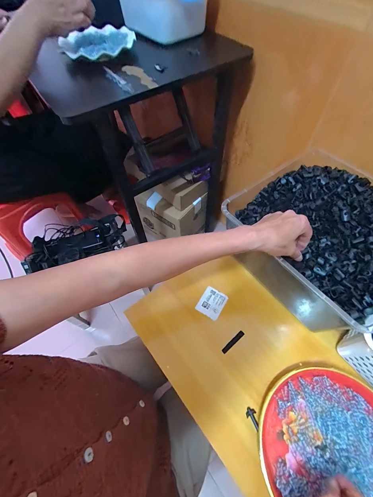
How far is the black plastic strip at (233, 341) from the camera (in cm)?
42.2
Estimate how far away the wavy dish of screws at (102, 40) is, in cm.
54.6
